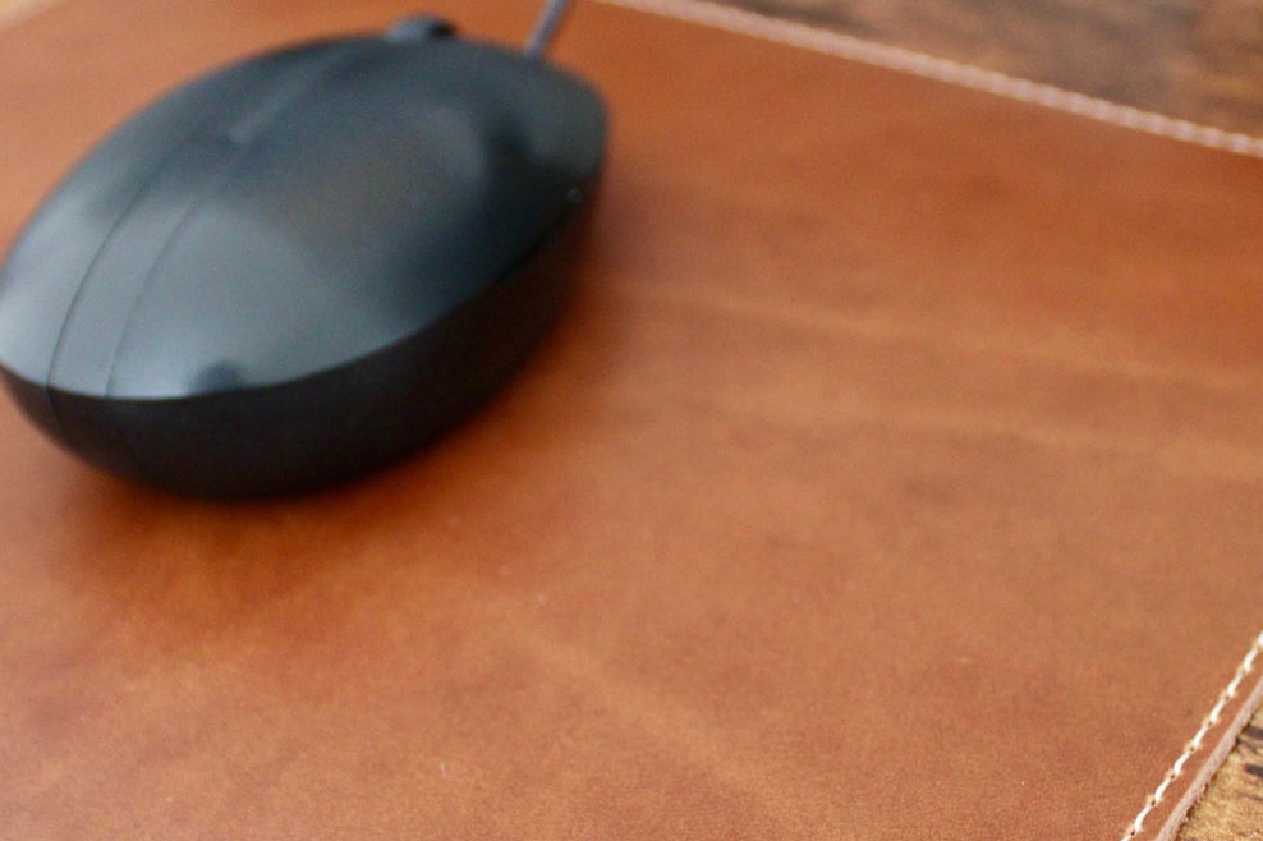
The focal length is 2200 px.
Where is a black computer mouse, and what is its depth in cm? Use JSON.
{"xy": [299, 261], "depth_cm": 31.5}
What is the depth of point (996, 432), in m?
0.339
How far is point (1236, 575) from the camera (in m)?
0.314
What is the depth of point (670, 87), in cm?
42.5
